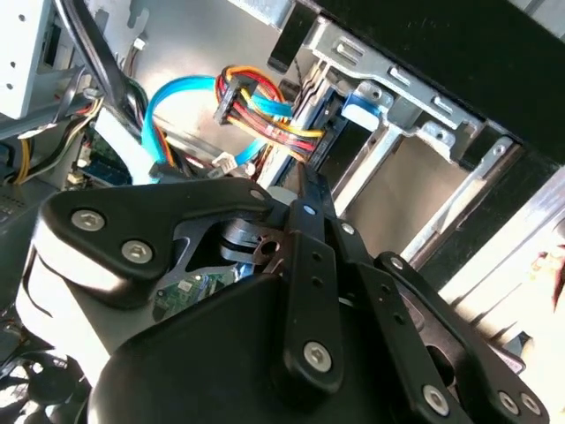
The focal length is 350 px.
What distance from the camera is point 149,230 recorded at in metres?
0.078

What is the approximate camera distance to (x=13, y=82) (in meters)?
0.150

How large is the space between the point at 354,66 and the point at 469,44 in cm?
4.2

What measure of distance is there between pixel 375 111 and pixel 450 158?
4.1 cm

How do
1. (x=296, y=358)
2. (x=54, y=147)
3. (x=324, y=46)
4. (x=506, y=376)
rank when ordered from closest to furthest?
(x=296, y=358), (x=506, y=376), (x=324, y=46), (x=54, y=147)

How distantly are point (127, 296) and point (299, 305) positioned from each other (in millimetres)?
35

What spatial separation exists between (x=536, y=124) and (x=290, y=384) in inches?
5.69

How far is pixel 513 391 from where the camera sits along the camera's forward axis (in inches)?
3.30

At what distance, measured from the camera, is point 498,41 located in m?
0.127

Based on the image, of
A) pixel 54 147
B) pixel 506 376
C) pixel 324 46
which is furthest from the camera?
pixel 54 147

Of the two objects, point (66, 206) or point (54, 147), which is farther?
point (54, 147)

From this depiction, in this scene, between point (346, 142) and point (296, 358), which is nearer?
point (296, 358)

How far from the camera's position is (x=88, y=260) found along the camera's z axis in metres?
0.065

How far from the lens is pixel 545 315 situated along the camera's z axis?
368 millimetres

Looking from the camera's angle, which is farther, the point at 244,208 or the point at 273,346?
the point at 244,208

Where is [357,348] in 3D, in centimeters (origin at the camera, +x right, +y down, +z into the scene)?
(1.7, 3.2, 7.9)

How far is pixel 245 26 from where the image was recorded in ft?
0.936

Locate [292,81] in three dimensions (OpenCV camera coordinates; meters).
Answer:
(0.009, -0.108, 0.293)

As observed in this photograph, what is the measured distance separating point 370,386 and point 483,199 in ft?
0.387

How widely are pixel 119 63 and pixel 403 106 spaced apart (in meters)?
0.193

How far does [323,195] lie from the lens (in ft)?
0.467

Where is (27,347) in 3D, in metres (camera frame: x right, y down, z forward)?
(-0.250, 0.135, 0.339)

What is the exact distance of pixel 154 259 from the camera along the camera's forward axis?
72 millimetres
